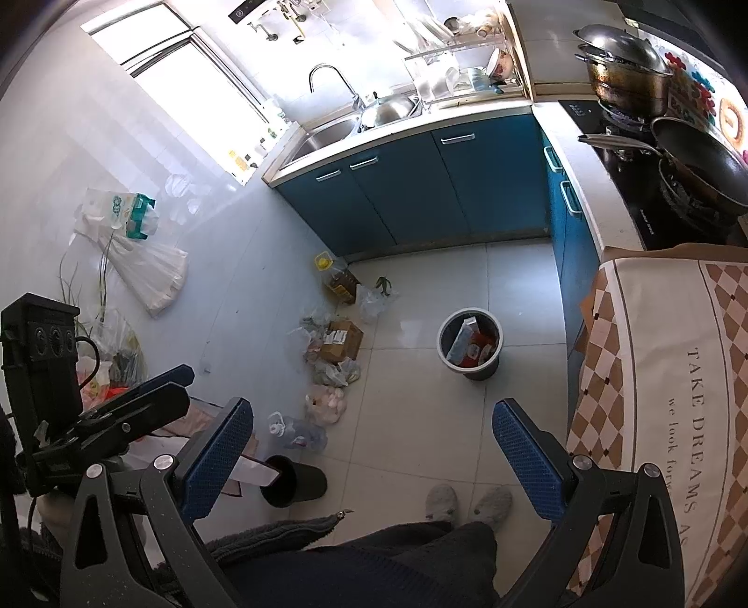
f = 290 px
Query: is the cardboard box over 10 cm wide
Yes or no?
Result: yes
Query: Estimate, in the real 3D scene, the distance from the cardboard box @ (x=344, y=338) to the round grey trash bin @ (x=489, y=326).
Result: 68.0 cm
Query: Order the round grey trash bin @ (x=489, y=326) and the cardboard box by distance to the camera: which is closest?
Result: the round grey trash bin
